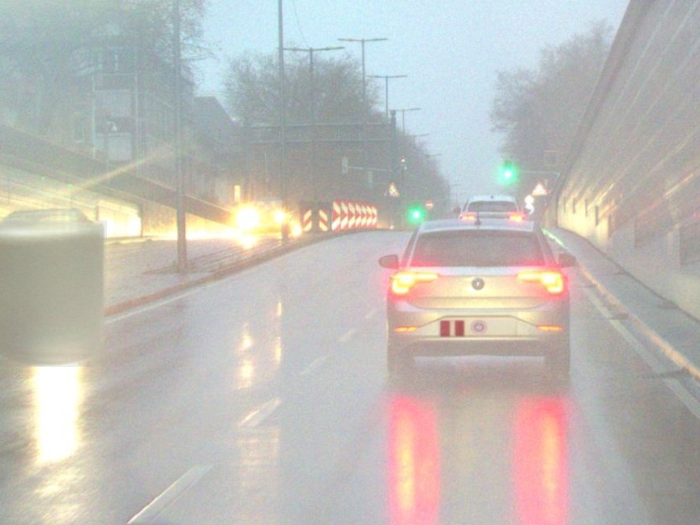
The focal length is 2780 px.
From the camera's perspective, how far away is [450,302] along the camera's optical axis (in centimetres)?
2473

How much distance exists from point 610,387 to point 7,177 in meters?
10.3

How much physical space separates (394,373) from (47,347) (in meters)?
6.23

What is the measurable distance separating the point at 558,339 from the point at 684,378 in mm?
1210

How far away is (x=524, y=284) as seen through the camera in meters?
24.7

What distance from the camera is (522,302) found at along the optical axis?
974 inches

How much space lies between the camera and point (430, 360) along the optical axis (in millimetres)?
24584

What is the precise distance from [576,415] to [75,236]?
27.7 m

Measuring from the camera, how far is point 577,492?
2469 cm

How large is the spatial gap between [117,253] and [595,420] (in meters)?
27.6

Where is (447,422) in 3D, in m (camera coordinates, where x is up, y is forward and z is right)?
(-1.42, 24.76, 0.87)

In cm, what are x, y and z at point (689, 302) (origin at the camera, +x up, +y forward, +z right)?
(-54, 3751, 459)

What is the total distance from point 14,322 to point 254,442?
1337 cm

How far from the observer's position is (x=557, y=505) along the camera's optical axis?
24597mm

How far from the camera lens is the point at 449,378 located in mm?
24622

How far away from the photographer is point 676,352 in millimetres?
29084

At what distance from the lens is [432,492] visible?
24.7 m

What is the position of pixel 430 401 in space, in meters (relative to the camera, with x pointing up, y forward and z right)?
(-1.23, 24.68, 0.71)
